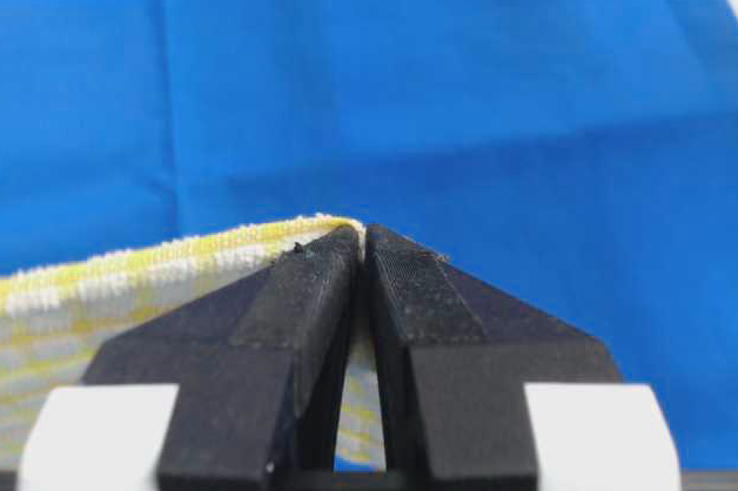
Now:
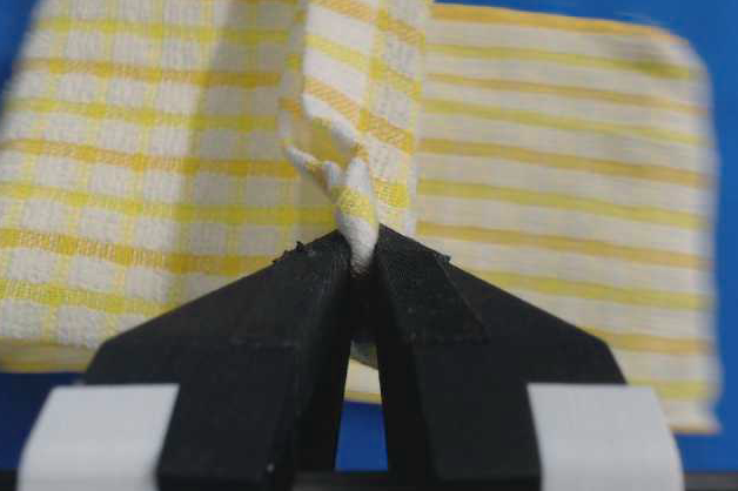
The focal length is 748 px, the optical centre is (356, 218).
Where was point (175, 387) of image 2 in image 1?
on the gripper
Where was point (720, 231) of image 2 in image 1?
out of view
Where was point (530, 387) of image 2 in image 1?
on the gripper
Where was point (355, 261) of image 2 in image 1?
moved
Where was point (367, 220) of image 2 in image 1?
moved
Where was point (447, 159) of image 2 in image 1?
out of view
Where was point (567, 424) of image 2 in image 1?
on the gripper
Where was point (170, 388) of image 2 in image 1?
on the gripper
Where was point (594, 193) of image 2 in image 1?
out of view
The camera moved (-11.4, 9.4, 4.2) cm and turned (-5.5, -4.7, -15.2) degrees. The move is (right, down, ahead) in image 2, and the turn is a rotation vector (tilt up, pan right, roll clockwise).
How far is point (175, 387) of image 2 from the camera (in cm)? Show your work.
In image 1: it moves with the camera, so can't triangulate
Estimated depth ≈ 7.5 cm
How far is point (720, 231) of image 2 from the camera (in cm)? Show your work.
In image 1: out of view, so can't triangulate
Estimated depth ≈ 23.2 cm
